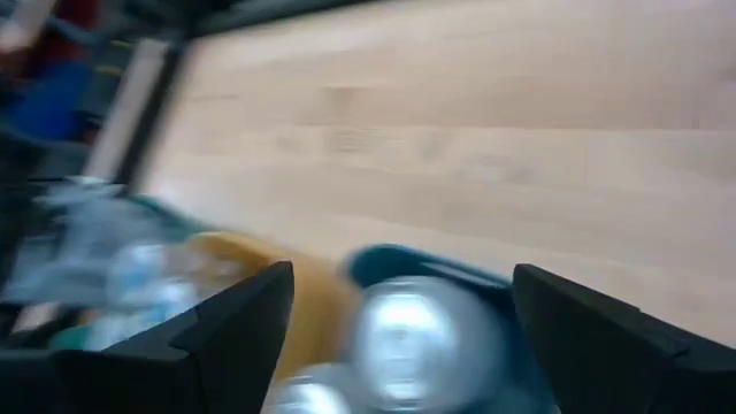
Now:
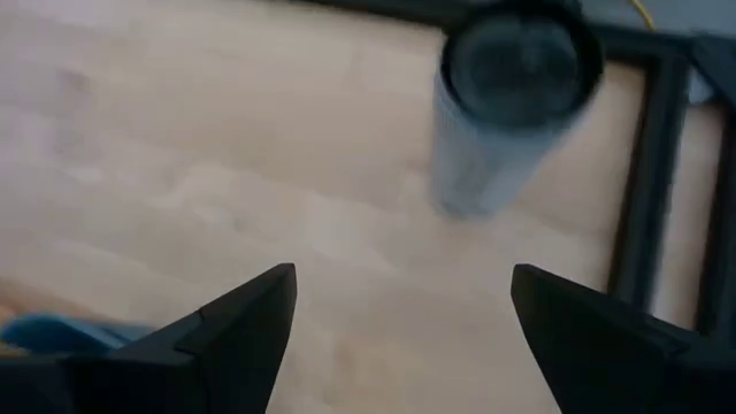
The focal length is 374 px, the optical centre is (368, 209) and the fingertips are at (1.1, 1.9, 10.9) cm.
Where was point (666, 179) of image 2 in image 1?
out of view
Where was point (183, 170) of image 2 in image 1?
[451, 141]
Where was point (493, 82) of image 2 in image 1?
out of view
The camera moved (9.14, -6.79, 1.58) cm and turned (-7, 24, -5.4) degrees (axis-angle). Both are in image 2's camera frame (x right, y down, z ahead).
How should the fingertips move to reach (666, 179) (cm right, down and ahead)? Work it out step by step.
Same point in image 1: out of view, so can't triangulate
Depth ~ 24.4 cm
Right of the camera ~ 19.7 cm
Down from the camera ~ -2.0 cm
From the fingertips = (right, down, depth) - fingertips = (19.7, -2.0, 24.4) - (1.1, 1.9, 10.9) = (18.6, -3.9, 13.5) cm
Between the fingers? no
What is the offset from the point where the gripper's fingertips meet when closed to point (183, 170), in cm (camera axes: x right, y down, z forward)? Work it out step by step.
Same point in image 1: (451, 141)
Lens distortion: small
Corrected for the turn = (451, 141) rotated by (7, -24, 5.4) degrees = (301, 93)
Disparity in x = 301 - 183 = 118 px
Pixels from centre = 301 - 368 = -67 px
Depth = (focal length * move right - pixels from centre * move ahead) / disparity = (374 * 9.14 - (-67) * 1.58) / 118 = (3418.36 - (-105.86)) / 118 = 3524.22 / 118 = 29.9 cm
Right of the camera = (x - centre x) * depth / focal length = (183 - 368) * 29.9 / 374 = -14.8 cm
Down from the camera = (y - centre y) * depth / focal length = (170 - 209) * 29.9 / 374 = -3.1 cm
From the fingertips = (right, down, depth) - fingertips = (-14.8, -3.1, 29.9) - (1.1, 1.9, 10.9) = (-15.9, -5.0, 19.0) cm
Between the fingers? no
